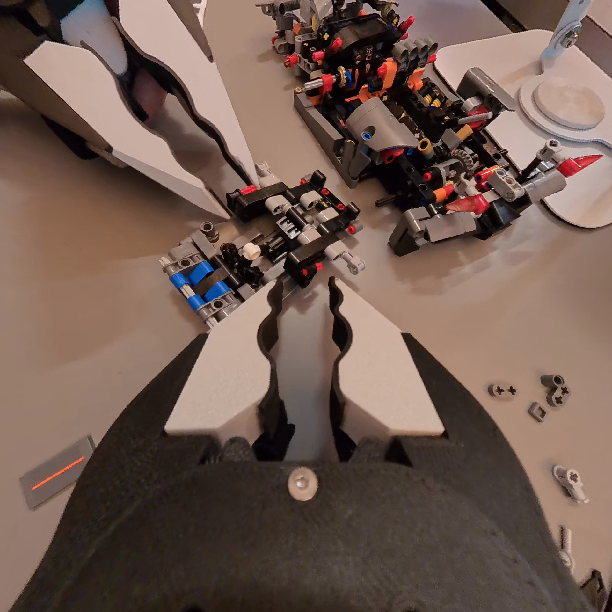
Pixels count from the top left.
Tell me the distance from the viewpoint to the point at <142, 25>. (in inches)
4.7in.
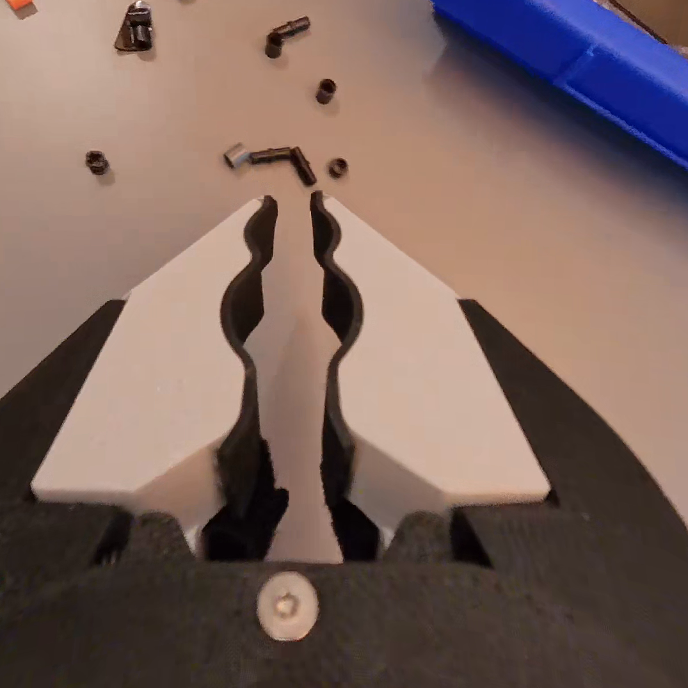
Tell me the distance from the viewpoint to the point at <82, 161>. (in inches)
7.0in.
